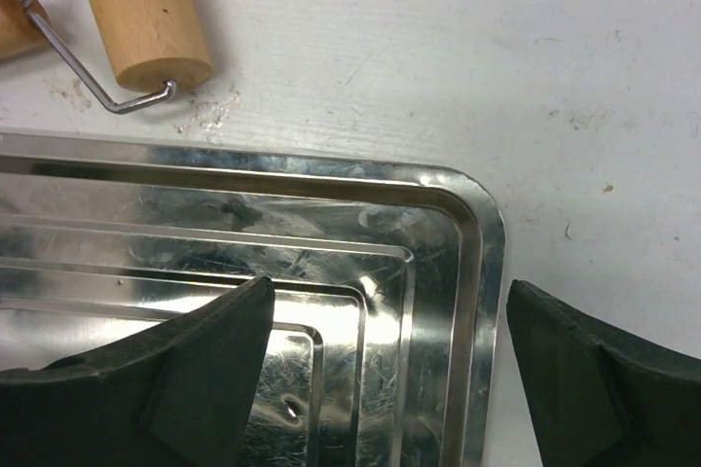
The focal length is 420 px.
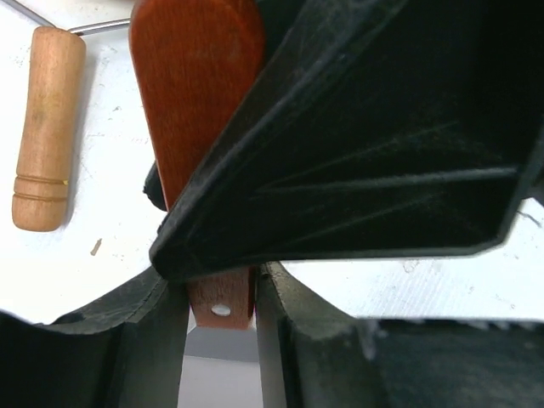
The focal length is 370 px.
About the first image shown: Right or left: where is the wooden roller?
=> Left.
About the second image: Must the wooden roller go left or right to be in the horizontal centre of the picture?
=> Right.
